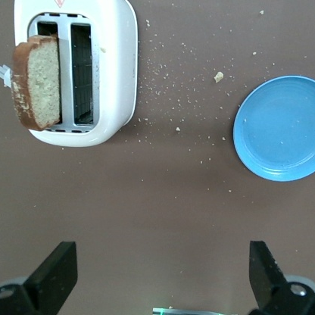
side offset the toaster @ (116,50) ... Left 0.075 m.
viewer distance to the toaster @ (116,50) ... 0.374 m.
